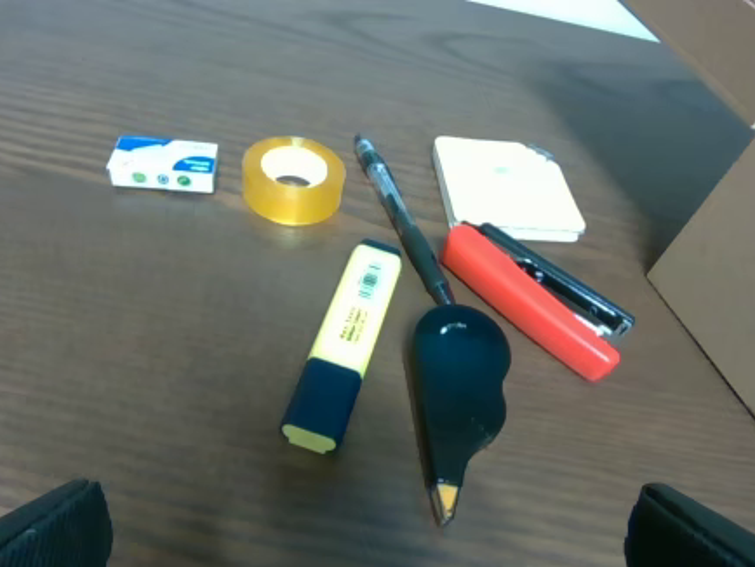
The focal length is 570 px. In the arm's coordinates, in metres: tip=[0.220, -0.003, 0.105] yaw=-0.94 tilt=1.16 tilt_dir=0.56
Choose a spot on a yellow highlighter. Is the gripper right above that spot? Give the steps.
Yellow highlighter: pixel (315, 420)
Spot straight below the gripper: below the picture
Gap right in the picture ≈ 0.000 m
Gap up in the picture ≈ 0.073 m
Picture right, in the arm's axes = (cos(yaw), sin(yaw)) = (cos(-0.94), sin(-0.94)) = (0.590, -0.808)
Picture up, in the arm's axes = (-sin(yaw), cos(yaw)) = (0.808, 0.590)
Move = gap right * picture right + gap up * picture up = 0.000 * (0.590, -0.808) + 0.073 * (0.808, 0.590) = (0.059, 0.043) m
Target = tip + move = (0.220, -0.003) + (0.059, 0.043) = (0.279, 0.040) m
Length of the move = sqrt(0.059^2 + 0.043^2) = 0.073 m
Lined up (within 0.02 m)? 0.073 >= 0.02, so no
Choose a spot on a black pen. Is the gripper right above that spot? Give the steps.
Black pen: pixel (420, 253)
Spot straight below the gripper: below the picture
Gap right in the picture ≈ 0.048 m
Gap up in the picture ≈ 0.179 m
Picture right, in the arm's axes = (cos(yaw), sin(yaw)) = (cos(-0.94), sin(-0.94)) = (0.590, -0.808)
Picture up, in the arm's axes = (-sin(yaw), cos(yaw)) = (0.808, 0.590)
Move = gap right * picture right + gap up * picture up = 0.048 * (0.590, -0.808) + 0.179 * (0.808, 0.590) = (0.173, 0.067) m
Target = tip + move = (0.220, -0.003) + (0.173, 0.067) = (0.393, 0.064) m
Length of the move = sqrt(0.173^2 + 0.067^2) = 0.186 m
Lined up (within 0.02 m)? 0.186 >= 0.02, so no
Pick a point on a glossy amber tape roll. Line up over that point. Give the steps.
Glossy amber tape roll: pixel (293, 167)
Spot straight below the gripper: below the picture
Gap right in the picture ≈ -0.023 m
Gap up in the picture ≈ 0.226 m
Picture right, in the arm's axes = (cos(yaw), sin(yaw)) = (cos(-0.94), sin(-0.94)) = (0.590, -0.808)
Picture up, in the arm's axes = (-sin(yaw), cos(yaw)) = (0.808, 0.590)
Move = gap right * picture right + gap up * picture up = -0.023 * (0.590, -0.808) + 0.226 * (0.808, 0.590) = (0.169, 0.152) m
Target = tip + move = (0.220, -0.003) + (0.169, 0.152) = (0.389, 0.149) m
Length of the move = sqrt(0.169^2 + 0.152^2) = 0.227 m
Lined up before moving (within 0.02 m)? 0.227 >= 0.02, so no
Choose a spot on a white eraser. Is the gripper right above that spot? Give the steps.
White eraser: pixel (153, 164)
Spot straight below the gripper: below the picture
Gap right in the picture ≈ -0.094 m
Gap up in the picture ≈ 0.212 m
Picture right, in the arm's axes = (cos(yaw), sin(yaw)) = (cos(-0.94), sin(-0.94)) = (0.590, -0.808)
Picture up, in the arm's axes = (-sin(yaw), cos(yaw)) = (0.808, 0.590)
Move = gap right * picture right + gap up * picture up = -0.094 * (0.590, -0.808) + 0.212 * (0.808, 0.590) = (0.116, 0.201) m
Target = tip + move = (0.220, -0.003) + (0.116, 0.201) = (0.336, 0.198) m
Length of the move = sqrt(0.116^2 + 0.201^2) = 0.232 m
Lined up (within 0.02 m)? 0.232 >= 0.02, so no
